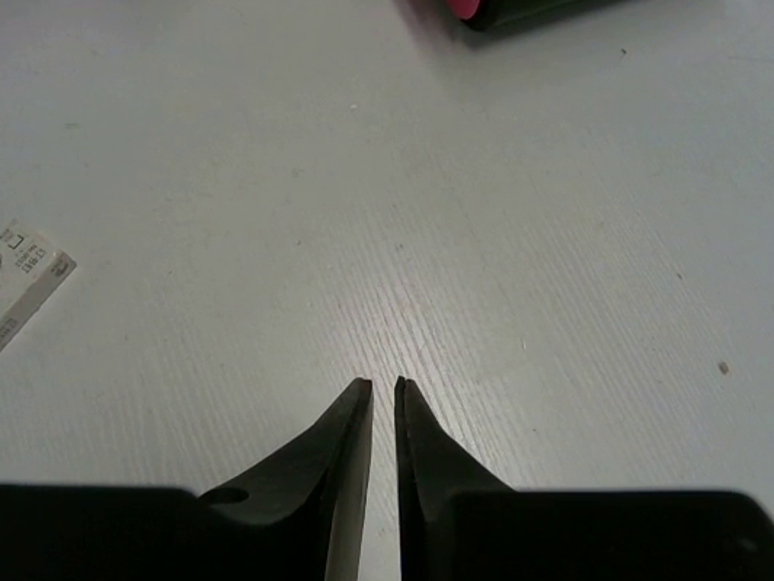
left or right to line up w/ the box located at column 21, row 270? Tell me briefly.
Left, I think.
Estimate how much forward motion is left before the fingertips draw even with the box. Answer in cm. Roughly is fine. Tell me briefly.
Close to 11 cm.
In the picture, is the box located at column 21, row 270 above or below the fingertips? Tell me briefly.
In the picture, the box located at column 21, row 270 is above the fingertips.
